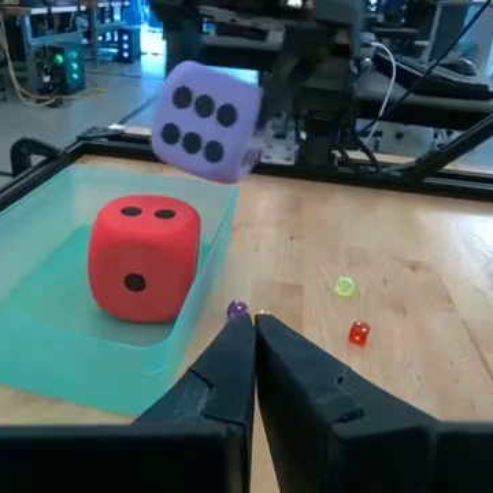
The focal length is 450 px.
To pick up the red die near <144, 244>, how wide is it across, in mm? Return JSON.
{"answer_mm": 77}
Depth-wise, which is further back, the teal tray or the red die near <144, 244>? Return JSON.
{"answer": "red die"}
